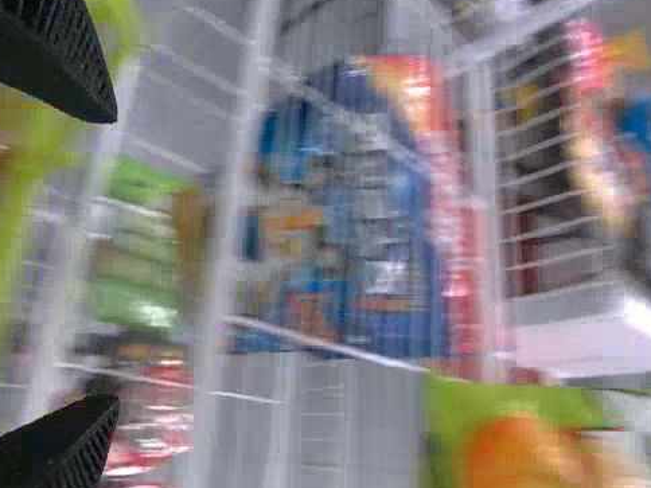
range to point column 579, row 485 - 0.286 metres.
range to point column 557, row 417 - 0.308 metres.
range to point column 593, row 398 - 0.308 metres.
